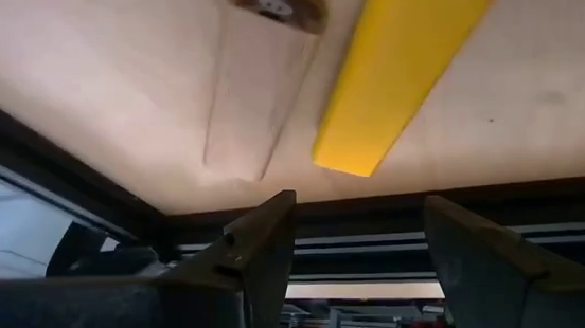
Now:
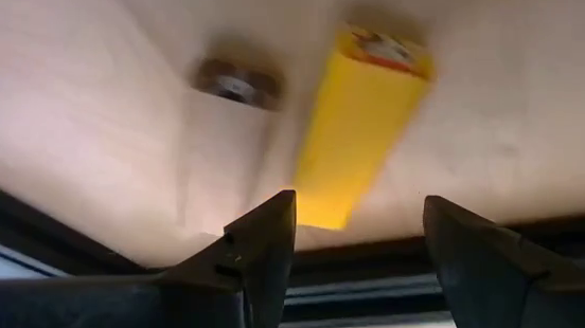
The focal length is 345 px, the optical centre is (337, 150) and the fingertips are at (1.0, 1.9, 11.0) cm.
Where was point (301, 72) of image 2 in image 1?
out of view
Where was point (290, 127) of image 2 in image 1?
[327, 61]
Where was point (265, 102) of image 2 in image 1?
[306, 24]
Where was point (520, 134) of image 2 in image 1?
[575, 81]
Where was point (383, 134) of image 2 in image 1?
[427, 70]
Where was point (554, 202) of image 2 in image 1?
out of view
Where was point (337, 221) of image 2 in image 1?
[365, 169]
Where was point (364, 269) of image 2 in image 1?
[386, 221]
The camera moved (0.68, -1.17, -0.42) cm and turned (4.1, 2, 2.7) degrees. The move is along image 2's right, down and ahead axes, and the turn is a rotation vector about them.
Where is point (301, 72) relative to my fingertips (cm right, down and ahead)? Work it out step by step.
Same point in image 1: out of view, so can't triangulate
Depth by eye ≈ 9.5 cm
Right of the camera = (x - centre x) · depth / focal length = (301 - 337) · 9.5 / 345 = -1.0 cm
Down from the camera = (y - centre y) · depth / focal length = (72 - 150) · 9.5 / 345 = -2.1 cm
Offset = (right, down, depth) - fingertips = (-1.0, -2.1, 9.5) - (1.0, 1.9, 11.0) = (-2.0, -4.0, -1.5) cm
Is that point where the fingertips would close? no
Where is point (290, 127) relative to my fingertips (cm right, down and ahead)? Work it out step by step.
Same point in image 1: (327, 61)
Lens distortion: small
With the camera's turn undone = (327, 61) rotated by (-4.1, -2, -2.7) degrees = (312, 88)
Shift in y = 88 - 127 = -39 px
Pixels from centre = 88 - 150 = -62 px
Depth = (focal length · move down - pixels from centre · move ahead) / shift = (345 · (-1.17) - (-62) · (-0.42)) / (-39) = (-403.65 - 26.04) / (-39) = -429.69 / (-39) = 11.0 cm
Right of the camera = (x - centre x) · depth / focal length = (290 - 337) · 11.0 / 345 = -1.5 cm
Down from the camera = (y - centre y) · depth / focal length = (127 - 150) · 11.0 / 345 = -0.7 cm
Offset = (right, down, depth) - fingertips = (-1.5, -0.7, 11.0) - (1.0, 1.9, 11.0) = (-2.5, -2.6, 0.0) cm
Is that point where the fingertips would close? no
